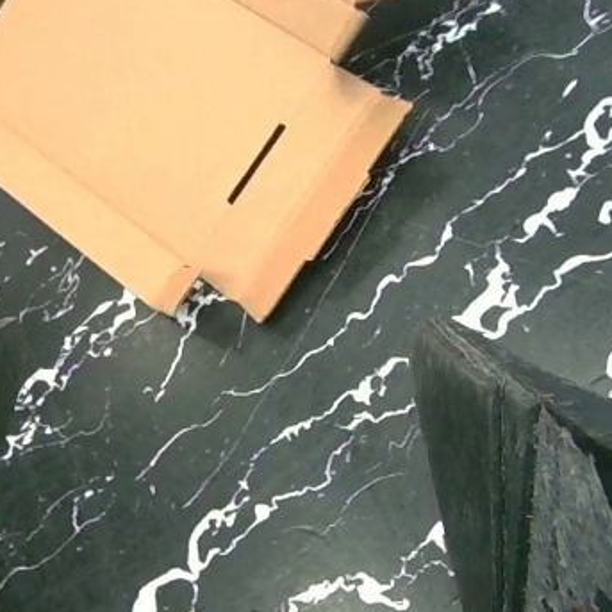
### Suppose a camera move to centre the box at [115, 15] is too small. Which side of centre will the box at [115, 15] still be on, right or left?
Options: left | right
left

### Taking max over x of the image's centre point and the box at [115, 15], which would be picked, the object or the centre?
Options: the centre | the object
the centre

